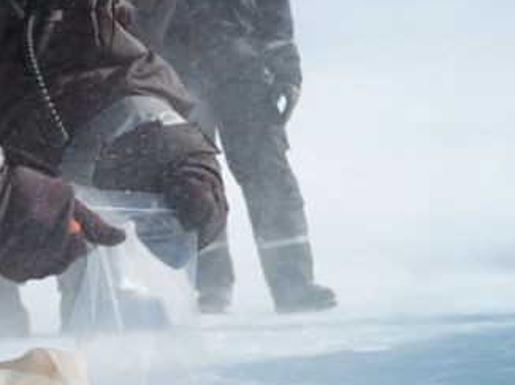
Question: Which is at less depth: the black drawstring cord at column 41, row 86 or the insulated glove at column 34, row 228? Answer in a sentence.
Answer: Between the black drawstring cord at column 41, row 86 and the insulated glove at column 34, row 228, the one that comes first in depth is the insulated glove.

Question: Is the surface at column 192, row 157 less than 3.7 m from the camera? Write 1 for yes and 0 for no.
Answer: 1

Question: Depth of the surface at column 70, row 94 from the viewer? Answer in a sentence.
Answer: Seen from the camera, the surface at column 70, row 94 lies at a depth of 1.58 m.

Question: What is the distance between the camera and the surface at column 146, row 384? Answer in a sentence.
Answer: The camera's distance to the surface at column 146, row 384 comes out to 1.64 m.

Question: In this picture, how far from the camera is the surface at column 168, row 314? Answer in a sentence.
Answer: Seen from the camera, the surface at column 168, row 314 lies at a depth of 1.59 m.

Question: Estimate how far the insulated glove at column 34, row 228 lies from the black drawstring cord at column 41, row 86 in the physical scene. Answer in a sentence.
Answer: The Euclidean distance from the black drawstring cord at column 41, row 86 to the insulated glove at column 34, row 228 measures 0.27 m.

